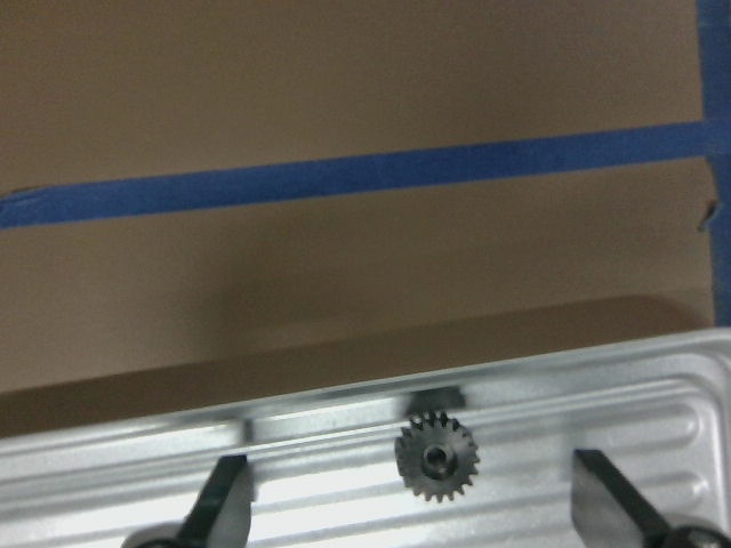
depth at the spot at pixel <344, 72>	0.14 m.
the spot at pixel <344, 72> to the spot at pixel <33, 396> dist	0.12 m.
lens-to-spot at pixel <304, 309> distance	0.15 m.
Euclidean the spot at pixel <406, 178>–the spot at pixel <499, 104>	0.03 m.
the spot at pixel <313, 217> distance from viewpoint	0.15 m.
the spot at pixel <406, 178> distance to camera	0.15 m.
